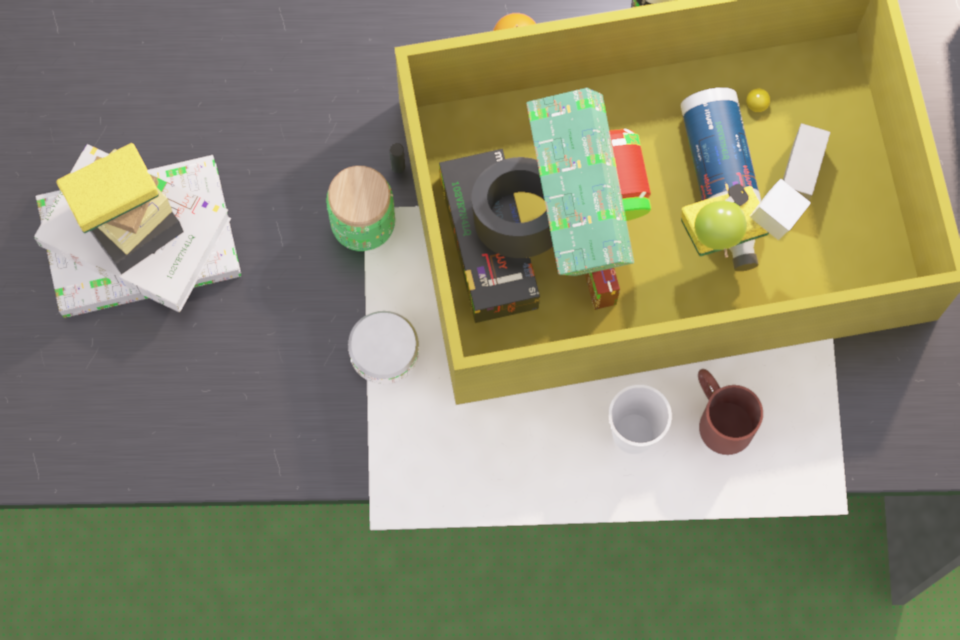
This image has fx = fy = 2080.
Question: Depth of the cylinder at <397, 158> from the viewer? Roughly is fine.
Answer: In this image, the depth of the cylinder at <397, 158> is roughly 2.5 m.

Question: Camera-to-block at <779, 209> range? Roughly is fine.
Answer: The block at <779, 209> appears at a camera distance of 2.4 m.

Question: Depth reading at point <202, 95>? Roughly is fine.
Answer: The estimated depth of point <202, 95> from the camera is 2.6 m.

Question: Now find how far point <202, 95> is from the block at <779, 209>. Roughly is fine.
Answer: The Euclidean distance from the block at <779, 209> to point <202, 95> measures 0.7 m.

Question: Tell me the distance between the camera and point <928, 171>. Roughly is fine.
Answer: The z-distance from the camera to point <928, 171> is 2.4 m.

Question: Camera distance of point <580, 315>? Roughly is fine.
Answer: The z-distance from the camera to point <580, 315> is 2.5 m.

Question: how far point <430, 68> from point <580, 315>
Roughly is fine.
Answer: Measured in 3D, the distance from point <430, 68> to point <580, 315> is 0.4 m.

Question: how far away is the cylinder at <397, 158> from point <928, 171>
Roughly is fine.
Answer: The actual distance between point <928, 171> and the cylinder at <397, 158> is close to 0.6 m.

